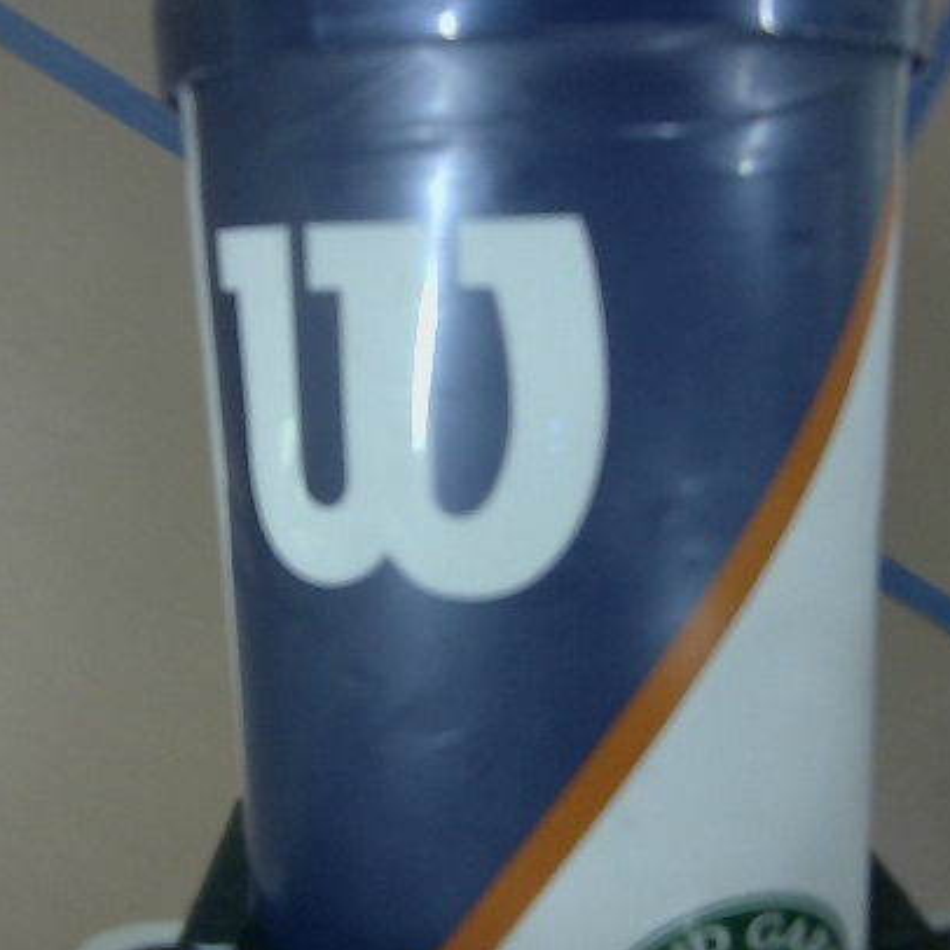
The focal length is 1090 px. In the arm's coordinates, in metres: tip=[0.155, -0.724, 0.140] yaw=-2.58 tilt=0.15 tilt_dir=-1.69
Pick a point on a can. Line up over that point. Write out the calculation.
Can: at (544, 155)
Where the gripper would land: (449, 666)
Error right in the image ≈ -0.009 m (as if seen from straight overhead; perspective puts the point's pixel right of the landing spot)
Error up in the image ≈ 0.080 m
Image right, in the arm's axes = (cos(yaw), sin(yaw)) = (cos(-2.58), sin(-2.58)) = (-0.846, -0.533)
Image up, in the arm's axes = (-sin(yaw), cos(yaw)) = (0.533, -0.846)
Move = error right × image right + error up × image up = -0.009 × (-0.846, -0.533) + 0.080 × (0.533, -0.846) = (0.050, -0.063) m
Goal = tip + move = (0.155, -0.724) + (0.050, -0.063) = (0.205, -0.787) m
Distance to move = √(0.050² + (-0.063)²) = 0.080 m
Lined up before the move (within 0.02 m)? 0.080 ≥ 0.02, so no
